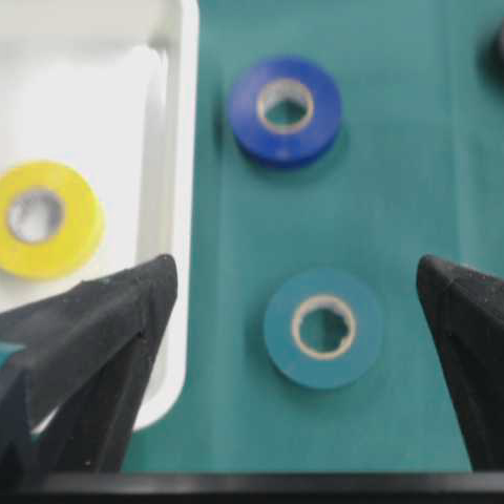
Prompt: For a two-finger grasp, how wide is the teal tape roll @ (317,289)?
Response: 0.070 m

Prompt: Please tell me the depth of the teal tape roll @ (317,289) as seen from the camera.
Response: 0.404 m

